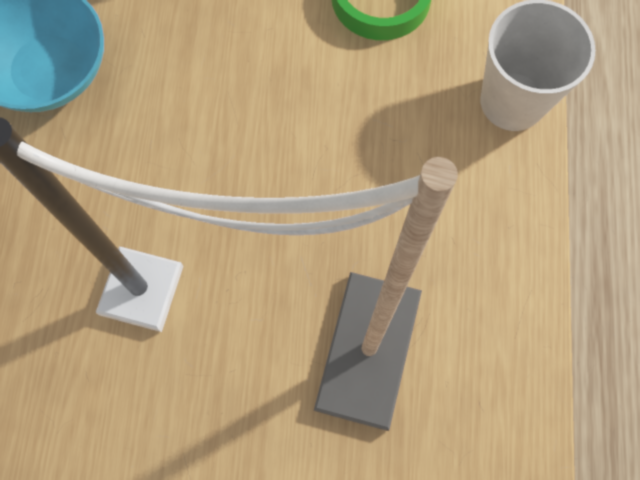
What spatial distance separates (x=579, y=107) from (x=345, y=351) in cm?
121.2

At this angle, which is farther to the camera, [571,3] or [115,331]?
[571,3]

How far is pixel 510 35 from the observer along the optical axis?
2.101ft

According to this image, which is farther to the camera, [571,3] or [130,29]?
[571,3]

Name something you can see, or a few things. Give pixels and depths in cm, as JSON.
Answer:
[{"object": "cup", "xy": [533, 60], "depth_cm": 67.0}]

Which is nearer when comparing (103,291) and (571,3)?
(103,291)

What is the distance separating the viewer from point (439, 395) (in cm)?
61.1

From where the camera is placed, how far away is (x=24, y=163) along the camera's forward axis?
1.195 ft

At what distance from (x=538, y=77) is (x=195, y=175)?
313mm

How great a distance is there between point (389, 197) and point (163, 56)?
1.550ft

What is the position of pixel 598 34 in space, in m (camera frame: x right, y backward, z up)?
(0.609, -1.684, 0.449)

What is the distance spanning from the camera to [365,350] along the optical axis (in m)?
0.589

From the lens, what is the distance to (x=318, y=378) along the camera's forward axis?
614 mm

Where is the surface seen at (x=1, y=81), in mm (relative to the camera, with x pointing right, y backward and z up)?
(-281, -679, 140)

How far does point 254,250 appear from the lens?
2.117 feet

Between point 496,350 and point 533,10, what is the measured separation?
0.275 metres

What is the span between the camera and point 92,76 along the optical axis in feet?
2.133

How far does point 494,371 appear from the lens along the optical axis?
616mm
